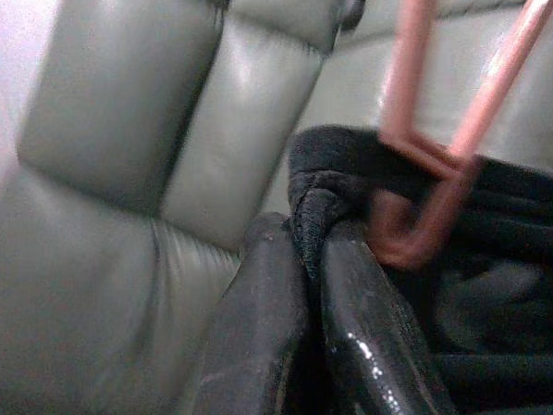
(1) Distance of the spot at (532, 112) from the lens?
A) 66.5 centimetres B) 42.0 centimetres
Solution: B
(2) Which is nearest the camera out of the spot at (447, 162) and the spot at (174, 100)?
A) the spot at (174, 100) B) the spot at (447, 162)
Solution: B
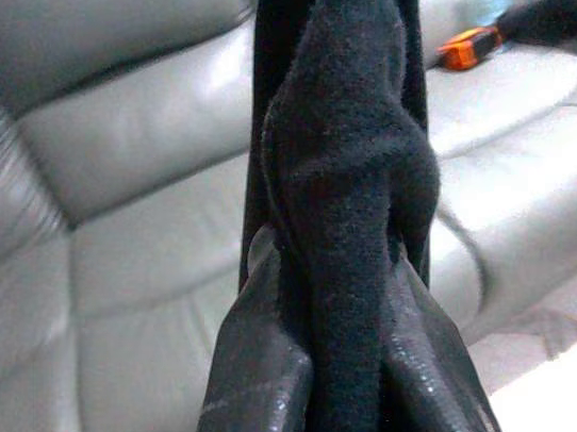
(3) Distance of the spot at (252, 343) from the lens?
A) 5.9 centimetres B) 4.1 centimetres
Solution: A
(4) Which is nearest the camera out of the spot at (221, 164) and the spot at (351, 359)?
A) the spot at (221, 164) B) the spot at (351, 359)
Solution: B
